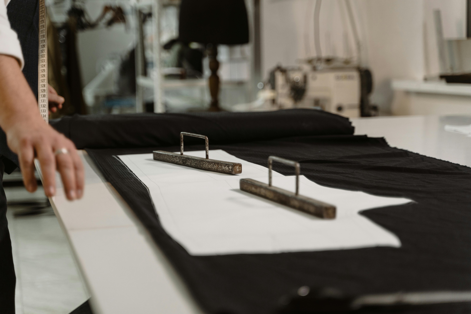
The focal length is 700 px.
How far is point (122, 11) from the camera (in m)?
5.254
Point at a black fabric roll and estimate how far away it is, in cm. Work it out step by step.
Position in the image: (196, 123)
Endpoints: (55, 128), (349, 123)
Size in pixels = √((349 - 55)² + (128 - 123)²) = 294 px
Actual size ≈ 76.3 cm
Distance from the camera = focal length × actual size / size in pixels = 700 × 76.3 / 294 = 181.7 cm
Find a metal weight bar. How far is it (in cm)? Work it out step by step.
Position in the image: (287, 194)
Endpoints: (240, 179), (335, 214)
Size in pixels = √((335 - 240)² + (214 - 179)²) = 101 px
Actual size ≈ 16.9 cm
Distance from the camera = focal length × actual size / size in pixels = 700 × 16.9 / 101 = 117.1 cm
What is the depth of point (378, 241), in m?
1.048
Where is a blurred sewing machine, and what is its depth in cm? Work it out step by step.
Position in the image: (324, 90)
Endpoints: (270, 84), (369, 93)
Size in pixels = √((369 - 270)² + (93 - 84)²) = 99 px
Actual size ≈ 52.2 cm
Distance from the camera = focal length × actual size / size in pixels = 700 × 52.2 / 99 = 369.1 cm
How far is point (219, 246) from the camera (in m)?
1.039
